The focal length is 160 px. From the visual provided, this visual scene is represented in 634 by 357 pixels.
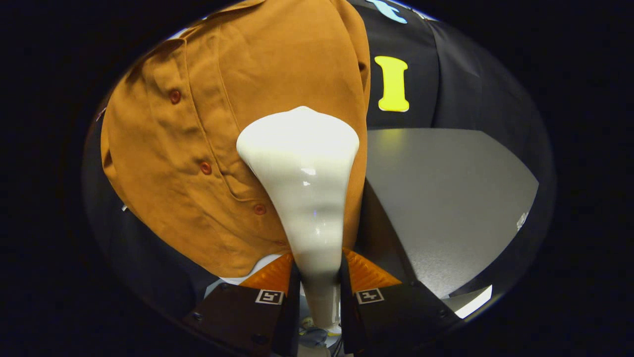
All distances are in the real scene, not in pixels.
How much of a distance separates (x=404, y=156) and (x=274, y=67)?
0.211 metres

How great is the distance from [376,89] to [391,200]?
0.601m

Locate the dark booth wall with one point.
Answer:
(455, 84)

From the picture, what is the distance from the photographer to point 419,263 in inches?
3.80

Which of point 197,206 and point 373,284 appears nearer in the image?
point 373,284

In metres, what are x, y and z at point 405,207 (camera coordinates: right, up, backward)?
(0.084, -0.025, -0.144)

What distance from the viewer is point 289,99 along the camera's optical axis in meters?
0.121

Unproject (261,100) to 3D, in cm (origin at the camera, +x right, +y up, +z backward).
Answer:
(-5.2, 8.4, -11.7)

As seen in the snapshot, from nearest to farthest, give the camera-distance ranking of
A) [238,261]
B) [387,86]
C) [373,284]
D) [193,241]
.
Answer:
[373,284] < [193,241] < [238,261] < [387,86]

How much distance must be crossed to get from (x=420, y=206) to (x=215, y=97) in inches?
9.09

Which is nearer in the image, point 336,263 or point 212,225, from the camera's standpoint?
point 336,263

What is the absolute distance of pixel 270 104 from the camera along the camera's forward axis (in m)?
0.120

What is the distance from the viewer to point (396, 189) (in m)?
0.166

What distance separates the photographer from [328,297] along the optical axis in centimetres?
10.4

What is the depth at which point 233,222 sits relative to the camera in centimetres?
18.1

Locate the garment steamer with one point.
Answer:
(303,168)

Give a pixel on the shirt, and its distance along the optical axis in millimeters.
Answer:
(218, 124), 117 millimeters

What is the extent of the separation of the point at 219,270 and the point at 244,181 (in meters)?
0.240

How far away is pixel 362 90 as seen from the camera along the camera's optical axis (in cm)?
12.2

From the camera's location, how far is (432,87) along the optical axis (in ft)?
1.692
